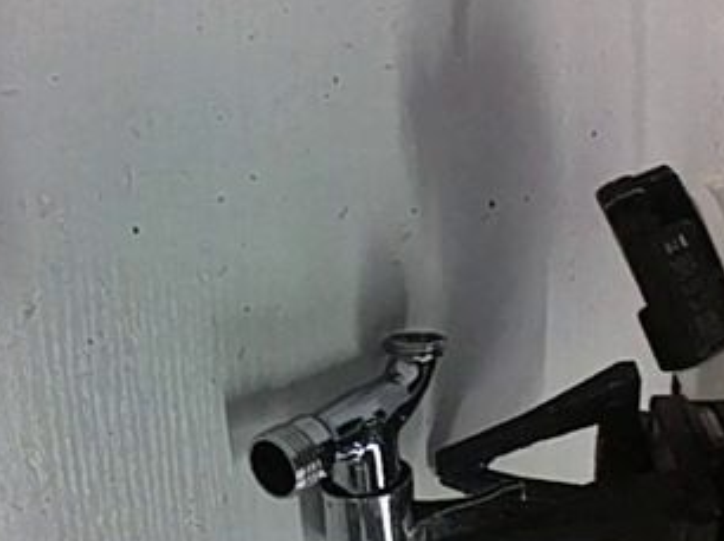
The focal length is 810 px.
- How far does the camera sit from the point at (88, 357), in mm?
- About 183mm.
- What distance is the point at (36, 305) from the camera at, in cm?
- Its depth is about 17.2cm.
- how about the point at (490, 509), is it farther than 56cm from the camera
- No.
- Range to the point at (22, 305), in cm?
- That's 16.9cm.
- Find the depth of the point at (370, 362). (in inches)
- The depth is 10.1in.
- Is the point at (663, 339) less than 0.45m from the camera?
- Yes.
